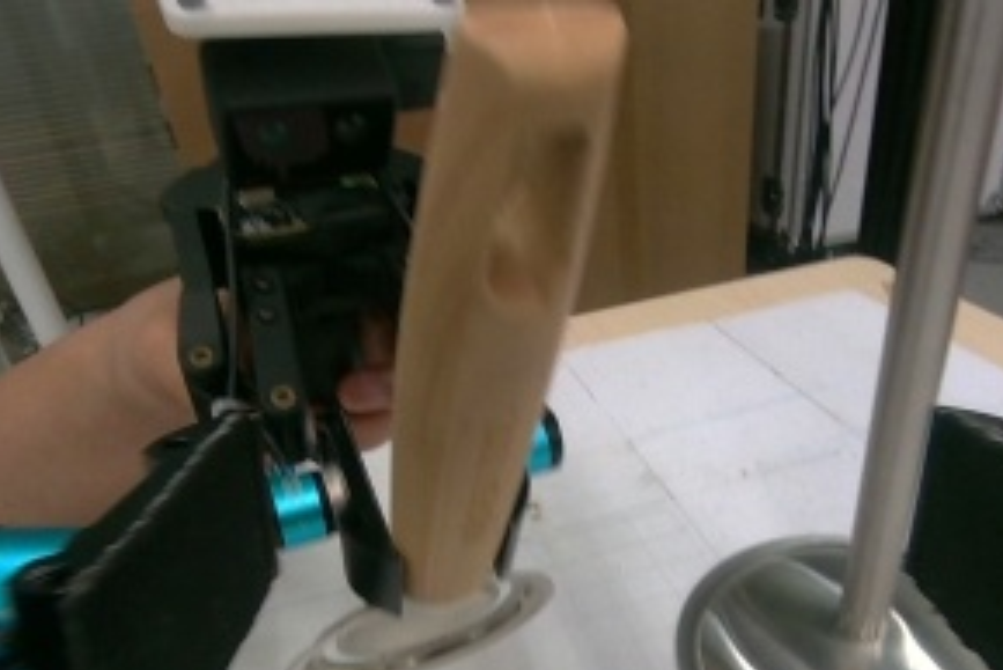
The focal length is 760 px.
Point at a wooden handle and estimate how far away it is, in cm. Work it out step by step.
Pixel: (539, 230)
Edges: (408, 281), (568, 313)
Apparent span = sqrt((568 - 408)^2 + (313 - 281)^2) = 163 px
True span: about 2.3 cm
Distance from the camera = focal length * true span / apparent span = 760 * 2.3 / 163 = 10.7 cm
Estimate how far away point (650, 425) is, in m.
0.490
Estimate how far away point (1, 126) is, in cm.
226.1
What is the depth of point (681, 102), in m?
1.877
